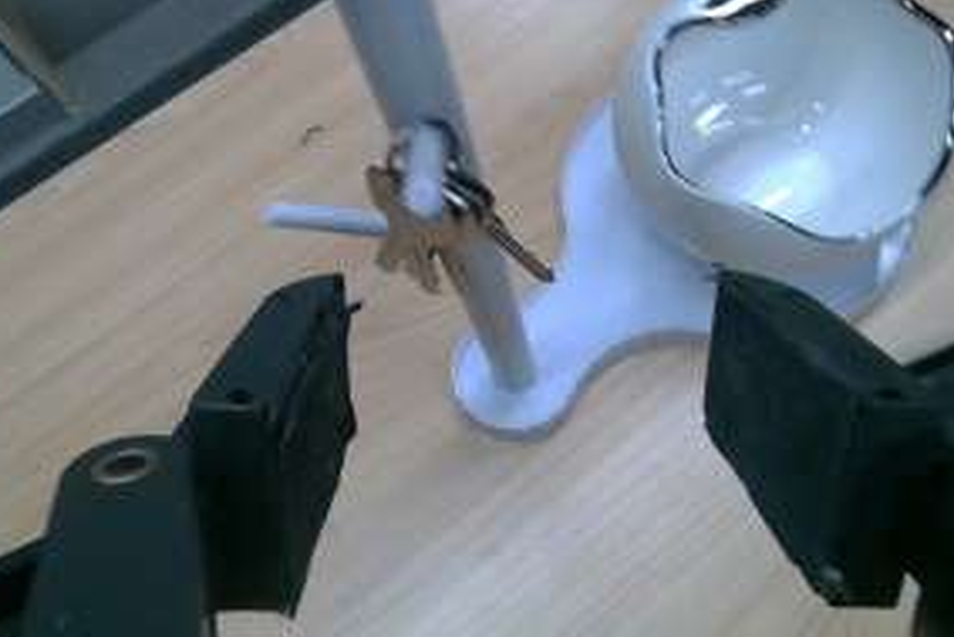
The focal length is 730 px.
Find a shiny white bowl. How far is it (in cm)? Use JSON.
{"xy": [790, 92], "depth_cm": 35.2}
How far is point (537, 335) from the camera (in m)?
0.34
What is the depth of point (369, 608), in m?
0.31
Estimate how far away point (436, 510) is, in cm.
32.6
